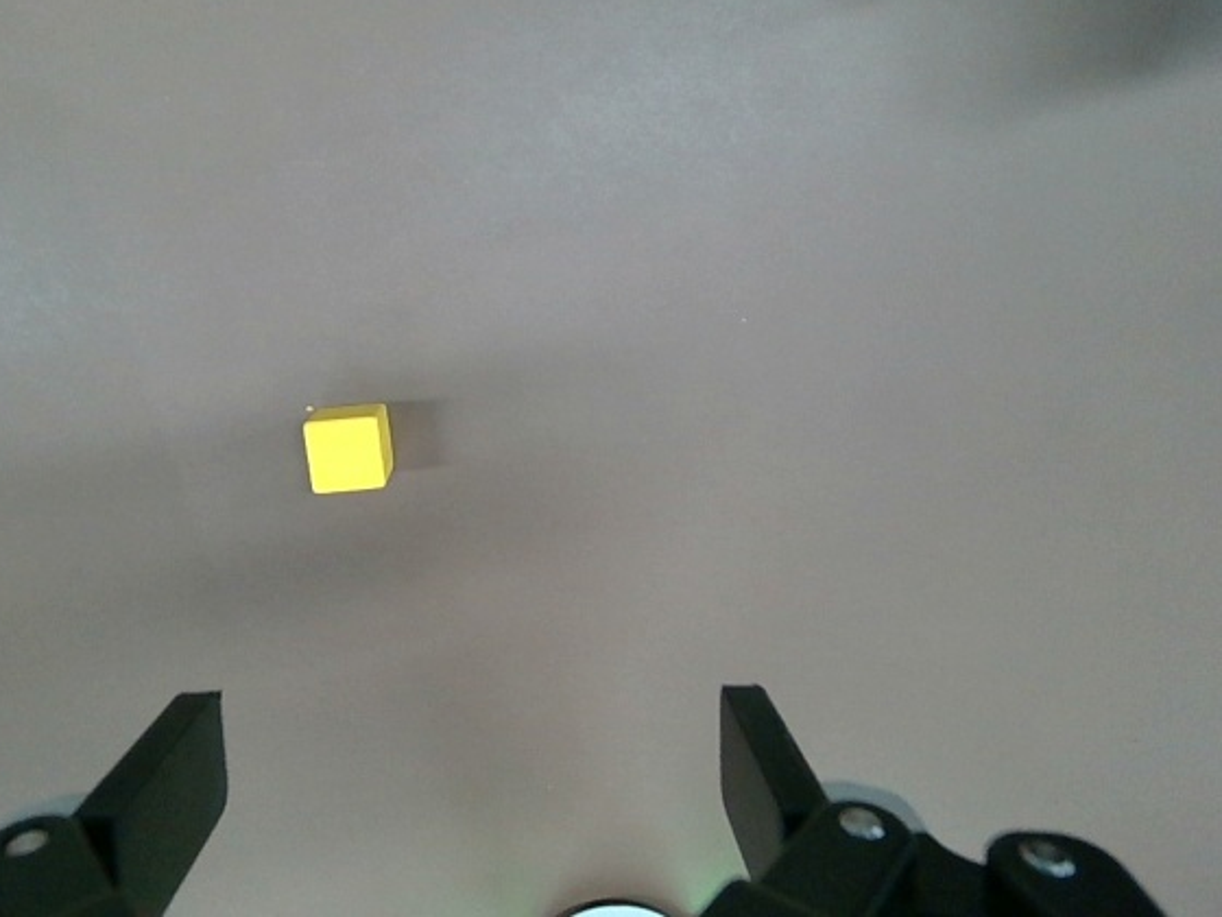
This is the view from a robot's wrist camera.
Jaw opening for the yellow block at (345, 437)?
approximately 5.5 cm
